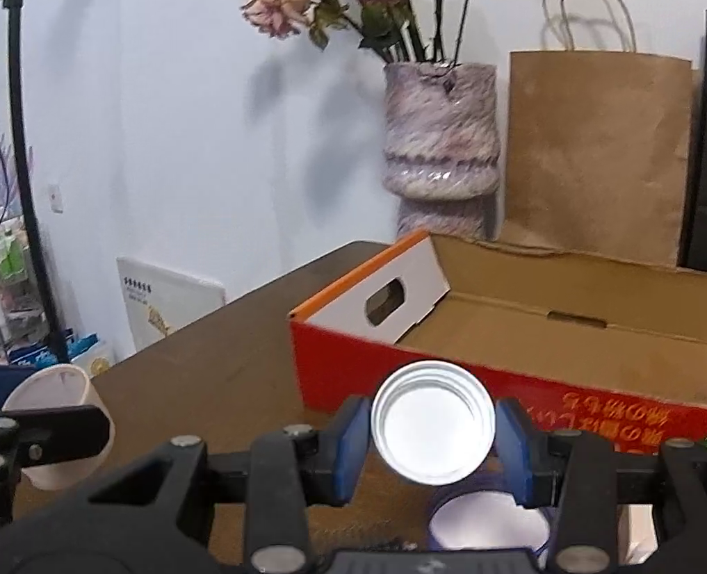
Question: How far does the white cap located at (434, 420) lie from the point of view of this shot (centimeters)? Roughly is fine. Just the number.
Answer: 15

Question: How far does pixel (322, 493) lie from the point of view of this shot (centimeters)? Roughly is fine. Just the number.
Answer: 9

Question: How far does pixel (261, 300) lie from the point of view of this shot (centimeters)? Roughly is fine. Just the number.
Answer: 55

Question: How far does pixel (636, 256) lie from the point of view of this shot (centimeters)? Roughly is fine. Just the number.
Answer: 46

